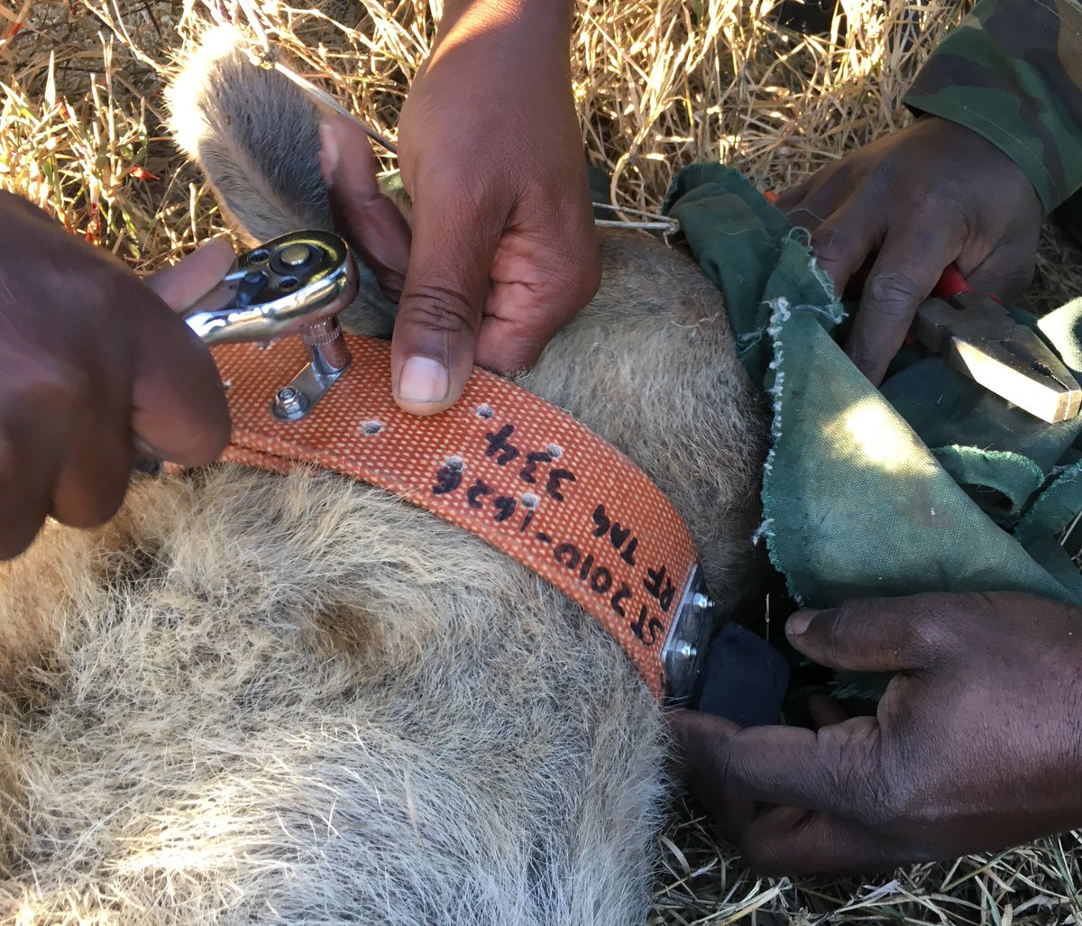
Before the grasp: does the orange tracking collar at x=454, y=453 fit within a 10 cm grip aperture? Return a boolean.
=> True
The metal plate on collar at x=688, y=639 is how far from the camera?
=> 47.6 cm.
Can you tell how far the orange tracking collar at x=454, y=453 is from the camera?
=> Depth: 44.1 cm.
